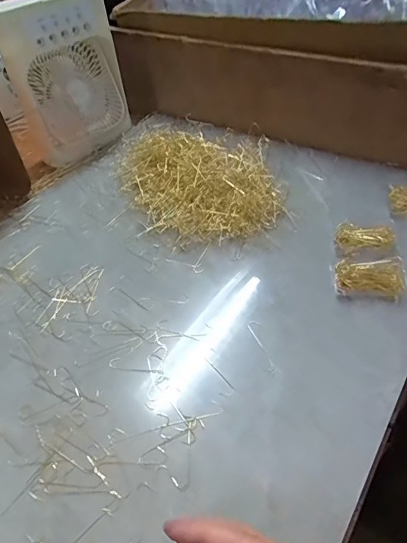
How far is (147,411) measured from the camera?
1.326 feet

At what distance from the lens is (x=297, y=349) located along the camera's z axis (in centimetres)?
44.1

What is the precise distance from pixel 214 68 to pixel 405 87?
1.078ft

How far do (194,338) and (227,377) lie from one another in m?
0.063

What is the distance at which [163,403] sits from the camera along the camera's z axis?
0.408 meters

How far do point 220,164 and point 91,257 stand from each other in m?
0.240

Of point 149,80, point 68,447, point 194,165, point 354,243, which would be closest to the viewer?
point 68,447

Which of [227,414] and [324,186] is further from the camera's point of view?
[324,186]

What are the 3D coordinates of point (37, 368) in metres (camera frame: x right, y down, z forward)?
(-0.181, 0.106, 0.449)

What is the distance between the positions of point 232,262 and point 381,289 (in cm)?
18.1

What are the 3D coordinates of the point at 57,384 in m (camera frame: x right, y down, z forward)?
(-0.153, 0.118, 0.432)

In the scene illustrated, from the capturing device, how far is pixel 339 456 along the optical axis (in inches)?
14.32

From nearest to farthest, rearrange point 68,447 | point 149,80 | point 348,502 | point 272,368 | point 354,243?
point 348,502, point 68,447, point 272,368, point 354,243, point 149,80

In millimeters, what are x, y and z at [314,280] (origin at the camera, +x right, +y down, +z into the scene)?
(133, 11, 505)

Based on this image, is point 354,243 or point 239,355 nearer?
point 239,355

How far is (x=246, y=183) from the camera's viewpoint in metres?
0.616

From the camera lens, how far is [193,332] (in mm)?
467

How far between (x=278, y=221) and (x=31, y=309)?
0.349 meters

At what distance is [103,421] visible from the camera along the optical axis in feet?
1.313

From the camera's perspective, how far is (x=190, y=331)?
46.9cm

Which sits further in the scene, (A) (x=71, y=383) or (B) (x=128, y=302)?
(B) (x=128, y=302)

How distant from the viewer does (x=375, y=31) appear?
0.664 m

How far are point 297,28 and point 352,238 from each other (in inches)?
16.73
